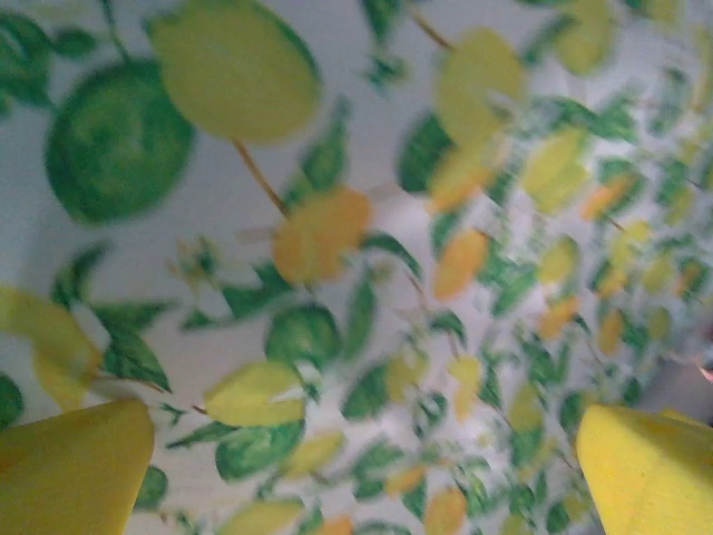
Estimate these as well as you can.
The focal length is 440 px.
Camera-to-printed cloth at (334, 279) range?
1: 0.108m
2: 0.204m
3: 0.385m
1
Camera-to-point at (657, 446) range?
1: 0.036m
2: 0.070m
2
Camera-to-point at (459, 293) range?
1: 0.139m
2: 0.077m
1
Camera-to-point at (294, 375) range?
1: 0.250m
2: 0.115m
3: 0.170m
2
